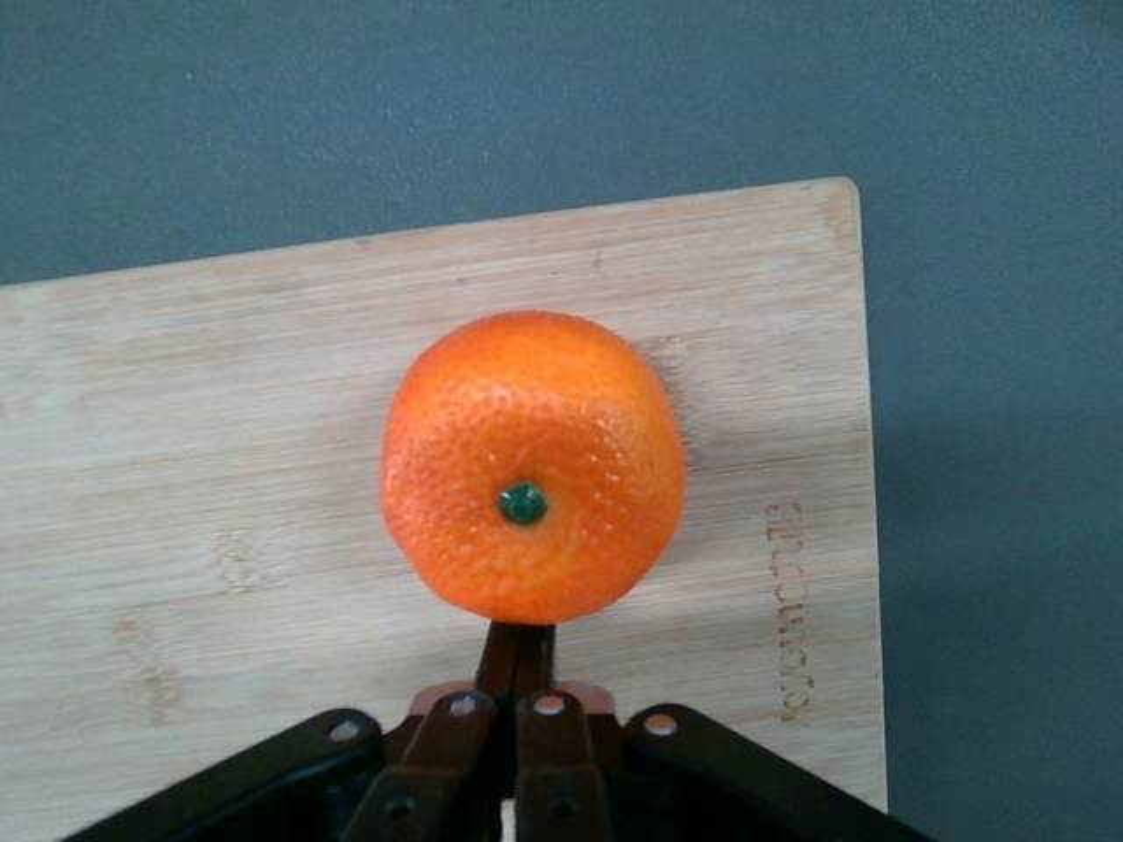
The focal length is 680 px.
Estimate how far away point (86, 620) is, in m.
0.194
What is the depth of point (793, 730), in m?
0.202
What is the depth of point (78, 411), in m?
0.183
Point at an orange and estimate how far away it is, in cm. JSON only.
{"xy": [536, 463], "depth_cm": 12.6}
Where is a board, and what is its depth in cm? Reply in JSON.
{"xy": [207, 592], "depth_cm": 19.3}
